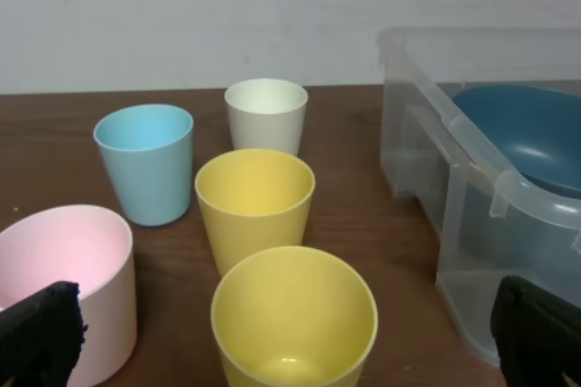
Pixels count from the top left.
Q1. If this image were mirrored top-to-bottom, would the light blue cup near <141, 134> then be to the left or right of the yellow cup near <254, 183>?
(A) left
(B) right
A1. (A)

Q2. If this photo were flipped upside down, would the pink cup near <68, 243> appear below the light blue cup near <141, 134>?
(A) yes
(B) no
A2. (B)

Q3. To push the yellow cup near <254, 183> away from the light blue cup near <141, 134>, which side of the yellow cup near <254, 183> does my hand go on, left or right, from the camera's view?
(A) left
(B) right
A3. (A)

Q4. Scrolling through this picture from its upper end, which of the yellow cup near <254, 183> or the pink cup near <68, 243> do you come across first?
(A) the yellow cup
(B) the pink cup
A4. (A)

